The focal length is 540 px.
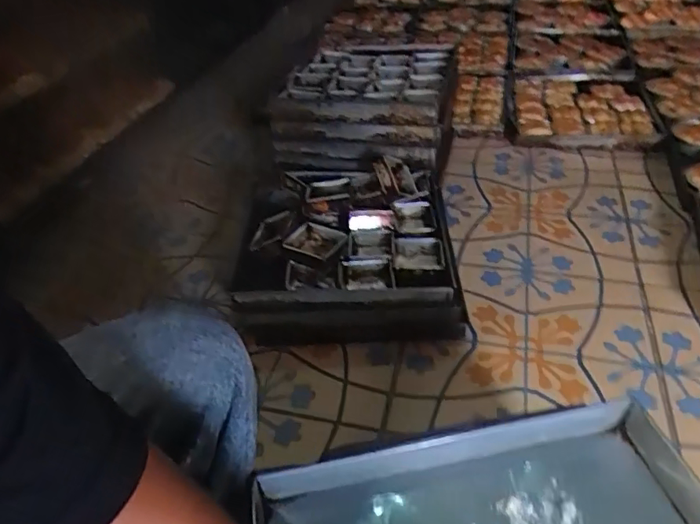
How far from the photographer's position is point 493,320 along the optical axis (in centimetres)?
116.8

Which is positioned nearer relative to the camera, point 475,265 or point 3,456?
point 3,456

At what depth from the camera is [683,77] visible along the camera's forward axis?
1937 millimetres

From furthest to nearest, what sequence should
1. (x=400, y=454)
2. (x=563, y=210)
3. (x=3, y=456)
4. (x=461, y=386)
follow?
(x=563, y=210), (x=461, y=386), (x=400, y=454), (x=3, y=456)

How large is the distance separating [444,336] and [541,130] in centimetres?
93.5

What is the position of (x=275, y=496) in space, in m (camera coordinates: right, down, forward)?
(-0.083, 0.261, 0.594)

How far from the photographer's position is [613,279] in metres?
1.262

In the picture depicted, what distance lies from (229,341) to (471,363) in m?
0.716

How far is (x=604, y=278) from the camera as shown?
1.269m

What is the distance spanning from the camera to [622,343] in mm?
1106

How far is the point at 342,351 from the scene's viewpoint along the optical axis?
3.771 feet

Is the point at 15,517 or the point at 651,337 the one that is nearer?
the point at 15,517

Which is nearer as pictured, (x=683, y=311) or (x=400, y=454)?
(x=400, y=454)

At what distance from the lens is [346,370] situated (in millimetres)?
1124

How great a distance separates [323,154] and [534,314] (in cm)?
71.1

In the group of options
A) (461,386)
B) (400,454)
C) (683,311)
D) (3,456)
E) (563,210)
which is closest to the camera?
(3,456)

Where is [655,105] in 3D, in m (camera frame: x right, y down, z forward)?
(1.004, -0.514, 1.759)

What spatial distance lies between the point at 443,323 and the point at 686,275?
600mm

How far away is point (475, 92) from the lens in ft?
6.409

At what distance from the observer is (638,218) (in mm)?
1409

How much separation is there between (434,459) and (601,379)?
0.613 meters

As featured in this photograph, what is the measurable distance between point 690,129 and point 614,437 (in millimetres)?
1299

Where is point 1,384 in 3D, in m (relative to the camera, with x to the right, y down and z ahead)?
(-0.162, 0.057, 0.248)
